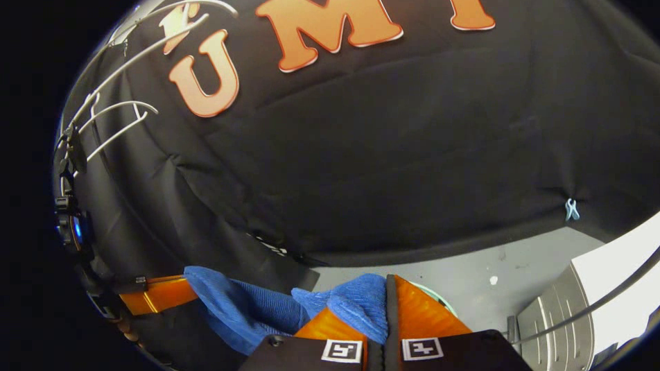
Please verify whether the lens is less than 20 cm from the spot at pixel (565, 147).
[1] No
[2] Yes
[1]
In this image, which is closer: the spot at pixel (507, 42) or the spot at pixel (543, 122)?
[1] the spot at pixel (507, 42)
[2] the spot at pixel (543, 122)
[1]
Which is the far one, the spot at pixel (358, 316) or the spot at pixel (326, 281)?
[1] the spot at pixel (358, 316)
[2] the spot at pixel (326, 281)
[2]
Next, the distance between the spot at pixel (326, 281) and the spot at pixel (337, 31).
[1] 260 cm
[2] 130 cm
[2]
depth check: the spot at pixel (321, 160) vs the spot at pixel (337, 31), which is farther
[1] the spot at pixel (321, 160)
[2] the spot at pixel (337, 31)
[1]
